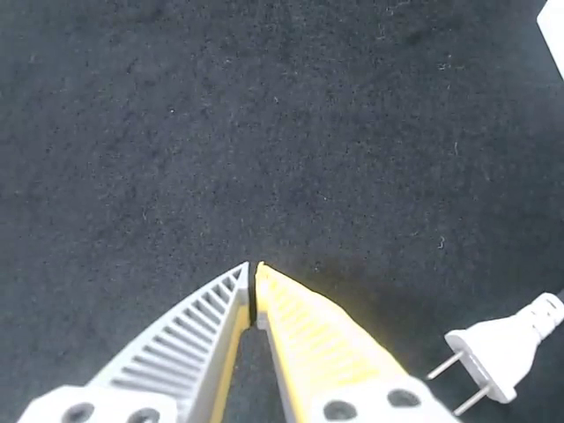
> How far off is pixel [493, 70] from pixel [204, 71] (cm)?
12.2cm
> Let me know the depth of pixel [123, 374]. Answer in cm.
About 8.3cm from the camera.
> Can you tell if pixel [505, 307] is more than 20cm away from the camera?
no
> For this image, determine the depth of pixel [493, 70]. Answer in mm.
Estimated at 165mm.
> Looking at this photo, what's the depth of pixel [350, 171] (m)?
About 0.160m from the camera.
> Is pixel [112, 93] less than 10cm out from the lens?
no
